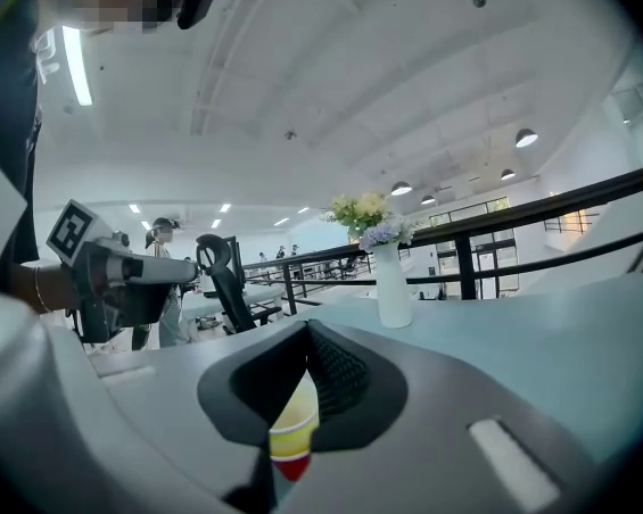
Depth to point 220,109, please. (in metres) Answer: 1.868 metres.
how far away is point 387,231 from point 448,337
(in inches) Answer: 11.6 inches.
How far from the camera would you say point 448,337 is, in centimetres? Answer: 34.8 centimetres.
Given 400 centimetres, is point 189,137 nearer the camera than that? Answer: Yes.
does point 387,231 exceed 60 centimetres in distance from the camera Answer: No.
